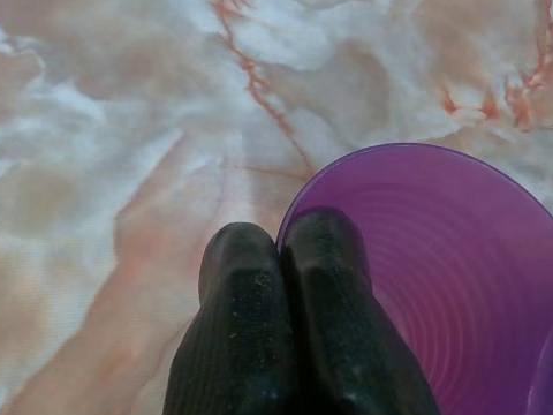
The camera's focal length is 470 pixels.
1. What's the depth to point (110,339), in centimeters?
16.7 cm or so.
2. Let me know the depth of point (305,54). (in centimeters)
I'd say 25.6 cm.
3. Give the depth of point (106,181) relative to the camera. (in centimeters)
Its depth is about 19.8 cm.
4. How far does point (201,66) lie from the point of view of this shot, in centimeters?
It's about 23.9 cm away.
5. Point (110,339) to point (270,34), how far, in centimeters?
Close to 18.1 cm.
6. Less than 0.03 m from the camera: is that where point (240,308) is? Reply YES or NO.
NO
